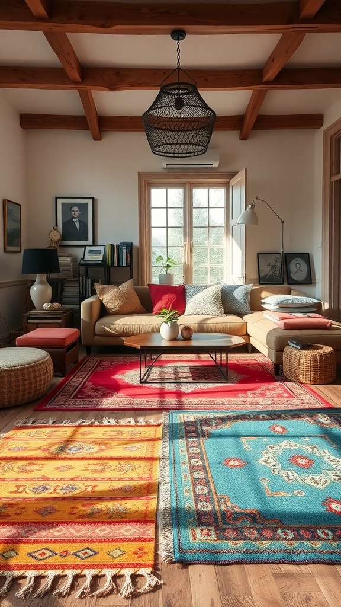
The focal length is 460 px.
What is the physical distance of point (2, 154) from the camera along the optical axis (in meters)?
5.63

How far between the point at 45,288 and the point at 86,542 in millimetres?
3945

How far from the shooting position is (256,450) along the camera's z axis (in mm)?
2531

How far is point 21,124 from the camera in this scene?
20.6 ft

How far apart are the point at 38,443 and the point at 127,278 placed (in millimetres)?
4145

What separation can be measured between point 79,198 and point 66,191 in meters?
0.23

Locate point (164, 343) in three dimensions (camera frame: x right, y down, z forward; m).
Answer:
(-0.05, 0.34, 3.96)

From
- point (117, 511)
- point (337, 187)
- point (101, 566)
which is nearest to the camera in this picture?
point (101, 566)

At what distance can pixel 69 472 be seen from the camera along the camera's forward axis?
2307mm

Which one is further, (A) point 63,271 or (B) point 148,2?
(A) point 63,271

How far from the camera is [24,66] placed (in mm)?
4984

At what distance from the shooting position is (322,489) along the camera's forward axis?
209cm

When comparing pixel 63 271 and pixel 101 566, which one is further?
pixel 63 271

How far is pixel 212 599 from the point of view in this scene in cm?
146

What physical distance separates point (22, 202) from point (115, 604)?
5751 millimetres

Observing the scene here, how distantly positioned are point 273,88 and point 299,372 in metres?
3.20

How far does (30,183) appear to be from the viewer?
658 centimetres

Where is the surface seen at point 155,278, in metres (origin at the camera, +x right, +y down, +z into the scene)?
(-0.22, -0.37, 6.81)

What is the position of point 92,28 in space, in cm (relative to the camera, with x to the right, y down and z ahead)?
(-65, -228, 384)

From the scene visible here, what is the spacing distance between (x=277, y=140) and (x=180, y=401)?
4.56 meters

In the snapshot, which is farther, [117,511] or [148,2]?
[148,2]

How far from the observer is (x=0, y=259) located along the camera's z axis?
556 cm

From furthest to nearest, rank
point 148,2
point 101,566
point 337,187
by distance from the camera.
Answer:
point 337,187 → point 148,2 → point 101,566
